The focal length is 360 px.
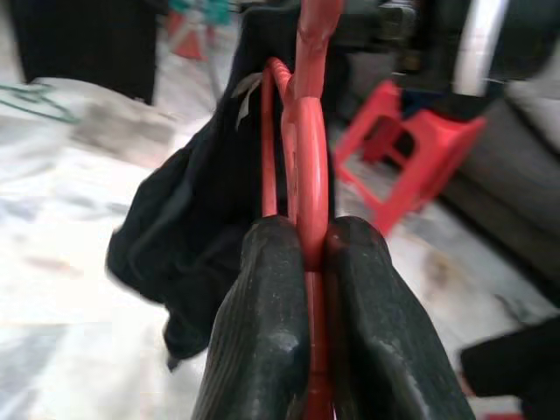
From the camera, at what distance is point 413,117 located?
3.192 ft

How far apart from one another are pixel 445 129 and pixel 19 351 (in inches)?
43.01

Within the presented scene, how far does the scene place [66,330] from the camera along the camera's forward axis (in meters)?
0.756

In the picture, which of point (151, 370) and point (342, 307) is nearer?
point (342, 307)

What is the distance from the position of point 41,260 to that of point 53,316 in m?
0.149

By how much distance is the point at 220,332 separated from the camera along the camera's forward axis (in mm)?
60

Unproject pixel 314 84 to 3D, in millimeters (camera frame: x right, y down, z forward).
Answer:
(8, -32, 92)

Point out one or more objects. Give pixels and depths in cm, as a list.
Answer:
- red bar [308,176]: 9.0 cm

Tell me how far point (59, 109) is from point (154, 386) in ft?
3.019

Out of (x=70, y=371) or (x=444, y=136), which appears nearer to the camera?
(x=70, y=371)

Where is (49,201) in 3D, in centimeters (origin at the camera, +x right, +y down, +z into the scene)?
(-61.6, -2.0, 92.5)

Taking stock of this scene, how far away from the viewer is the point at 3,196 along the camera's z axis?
0.899 m

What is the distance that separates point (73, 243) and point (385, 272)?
3.203 feet

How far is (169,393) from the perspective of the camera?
0.735 meters

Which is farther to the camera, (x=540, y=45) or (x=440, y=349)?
(x=540, y=45)

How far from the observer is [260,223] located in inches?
3.17

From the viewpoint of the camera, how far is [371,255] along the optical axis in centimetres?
7.0

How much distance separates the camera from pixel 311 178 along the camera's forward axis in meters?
0.090
